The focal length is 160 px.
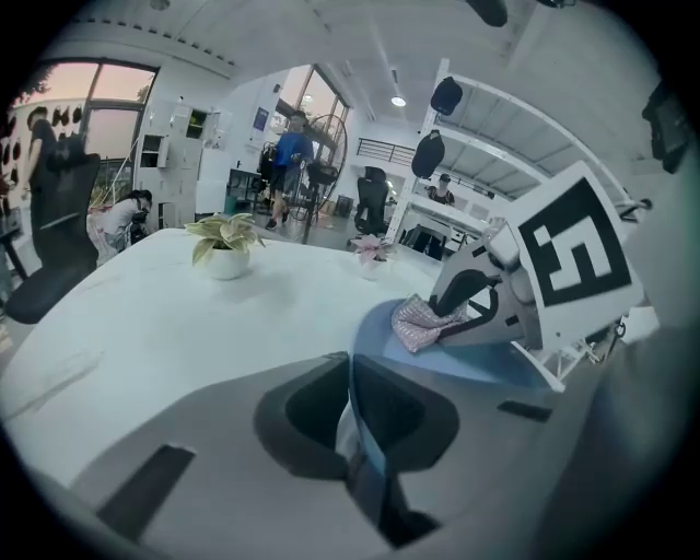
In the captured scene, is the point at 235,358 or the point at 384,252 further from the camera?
the point at 384,252

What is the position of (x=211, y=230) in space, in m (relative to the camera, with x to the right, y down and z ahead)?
(-0.152, -0.052, 0.148)

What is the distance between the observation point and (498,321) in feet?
0.37

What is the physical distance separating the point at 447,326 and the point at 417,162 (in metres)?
0.89

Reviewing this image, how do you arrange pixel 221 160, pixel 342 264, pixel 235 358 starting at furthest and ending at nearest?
1. pixel 221 160
2. pixel 342 264
3. pixel 235 358

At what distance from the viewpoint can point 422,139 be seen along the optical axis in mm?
654

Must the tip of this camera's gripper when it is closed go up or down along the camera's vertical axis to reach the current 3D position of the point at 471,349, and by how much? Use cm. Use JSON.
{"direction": "down", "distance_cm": 3.4}

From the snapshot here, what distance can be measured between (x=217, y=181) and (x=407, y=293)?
3.14 metres

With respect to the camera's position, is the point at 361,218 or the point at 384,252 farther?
the point at 361,218

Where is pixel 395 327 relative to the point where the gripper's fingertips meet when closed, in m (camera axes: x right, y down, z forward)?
(0.044, 0.004, 0.066)

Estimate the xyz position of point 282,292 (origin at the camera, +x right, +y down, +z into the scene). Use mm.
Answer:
(-84, 20, 199)

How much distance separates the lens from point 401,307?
0.591ft

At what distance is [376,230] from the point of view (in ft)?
7.09

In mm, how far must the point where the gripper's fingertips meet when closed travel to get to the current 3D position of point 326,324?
72

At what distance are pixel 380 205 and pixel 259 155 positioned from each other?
116.07 inches

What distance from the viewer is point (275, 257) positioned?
0.28 meters

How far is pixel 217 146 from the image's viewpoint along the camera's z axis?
178.9 centimetres

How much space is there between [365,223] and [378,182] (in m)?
0.56

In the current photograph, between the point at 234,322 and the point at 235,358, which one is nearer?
the point at 235,358

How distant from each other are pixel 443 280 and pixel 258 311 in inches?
7.92

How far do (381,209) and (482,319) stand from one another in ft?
6.85

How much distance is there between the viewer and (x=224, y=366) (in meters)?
0.09

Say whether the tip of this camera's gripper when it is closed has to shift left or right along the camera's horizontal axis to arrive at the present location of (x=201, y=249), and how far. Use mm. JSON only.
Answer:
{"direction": "left", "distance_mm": 163}

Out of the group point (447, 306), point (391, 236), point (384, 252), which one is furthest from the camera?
point (391, 236)

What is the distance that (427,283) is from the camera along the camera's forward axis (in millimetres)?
413

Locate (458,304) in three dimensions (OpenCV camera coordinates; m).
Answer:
(0.124, 0.031, 0.165)

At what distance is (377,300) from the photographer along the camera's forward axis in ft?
0.85
